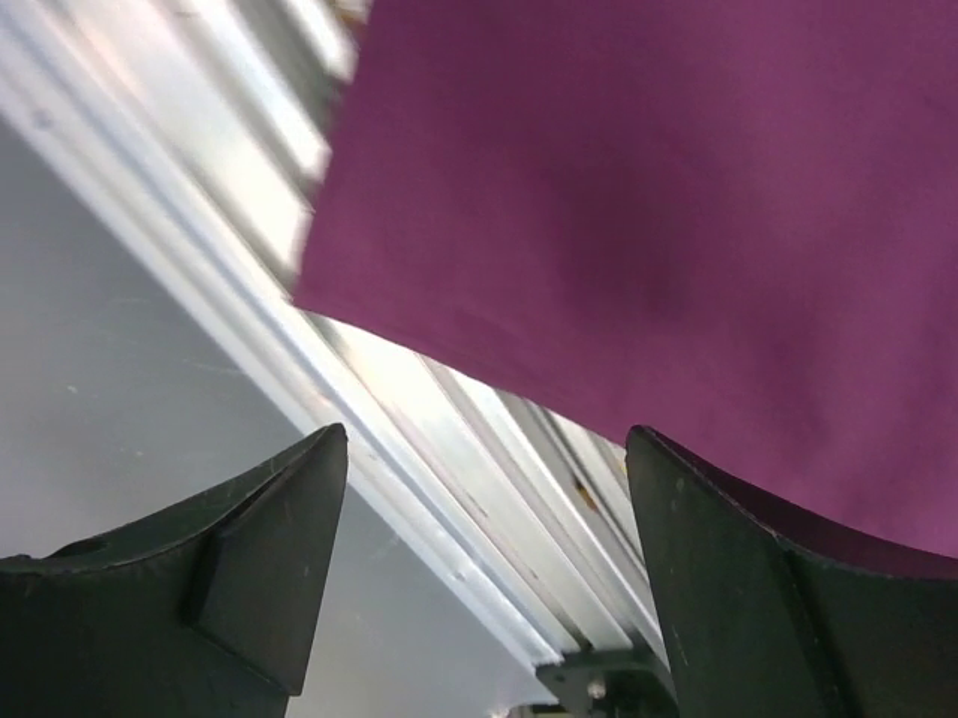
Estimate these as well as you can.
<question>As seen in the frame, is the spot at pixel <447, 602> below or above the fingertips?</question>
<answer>below</answer>
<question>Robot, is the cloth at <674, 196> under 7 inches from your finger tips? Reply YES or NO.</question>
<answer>YES</answer>
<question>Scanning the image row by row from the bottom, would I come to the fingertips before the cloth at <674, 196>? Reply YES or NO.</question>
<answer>YES</answer>
